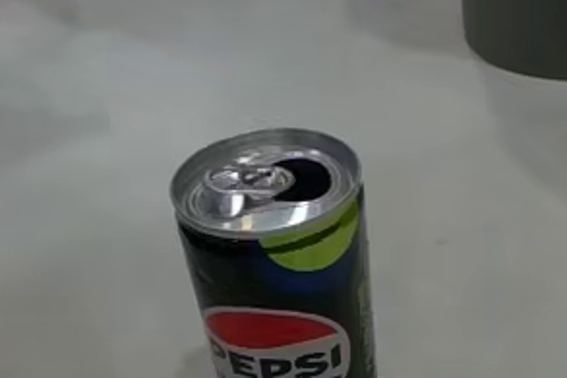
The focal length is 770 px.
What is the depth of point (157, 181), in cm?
40.3
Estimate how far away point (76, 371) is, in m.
0.295
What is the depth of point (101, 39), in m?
0.574
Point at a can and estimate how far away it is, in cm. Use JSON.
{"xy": [273, 247], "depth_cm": 19.0}
